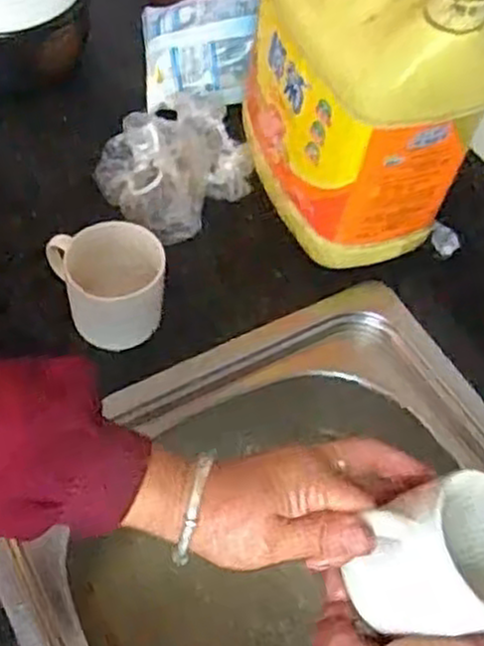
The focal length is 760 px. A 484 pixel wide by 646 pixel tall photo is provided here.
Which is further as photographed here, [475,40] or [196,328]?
[196,328]

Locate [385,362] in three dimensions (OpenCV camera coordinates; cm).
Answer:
(11.6, 3.2, 65.0)

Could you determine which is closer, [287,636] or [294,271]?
[287,636]

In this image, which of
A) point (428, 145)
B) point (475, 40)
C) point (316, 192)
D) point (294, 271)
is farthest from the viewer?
point (294, 271)

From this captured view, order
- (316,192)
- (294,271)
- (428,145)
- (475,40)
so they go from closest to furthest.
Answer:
(475,40) < (428,145) < (316,192) < (294,271)

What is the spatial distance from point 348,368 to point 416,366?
0.054 metres

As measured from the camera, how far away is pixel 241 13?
73.7cm

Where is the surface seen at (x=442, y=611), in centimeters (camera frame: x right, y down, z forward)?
(10.3, 15.1, 41.4)

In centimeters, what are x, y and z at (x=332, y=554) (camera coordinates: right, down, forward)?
(4.5, 11.8, 39.8)

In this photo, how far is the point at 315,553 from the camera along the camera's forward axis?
39.7cm

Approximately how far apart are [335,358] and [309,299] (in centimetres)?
5.6

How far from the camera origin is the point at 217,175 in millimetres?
693

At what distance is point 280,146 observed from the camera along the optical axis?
64.1 cm

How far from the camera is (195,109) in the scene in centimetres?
73.3

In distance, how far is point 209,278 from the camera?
0.675m

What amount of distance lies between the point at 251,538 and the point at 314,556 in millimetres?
34

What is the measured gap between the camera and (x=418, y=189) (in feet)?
1.956

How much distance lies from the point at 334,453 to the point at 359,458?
0.049 feet

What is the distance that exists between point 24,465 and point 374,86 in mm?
334

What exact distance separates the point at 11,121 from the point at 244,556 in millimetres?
568

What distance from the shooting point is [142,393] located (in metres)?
0.596

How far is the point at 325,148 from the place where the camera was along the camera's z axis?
579 mm

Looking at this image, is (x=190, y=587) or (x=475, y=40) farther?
(x=190, y=587)
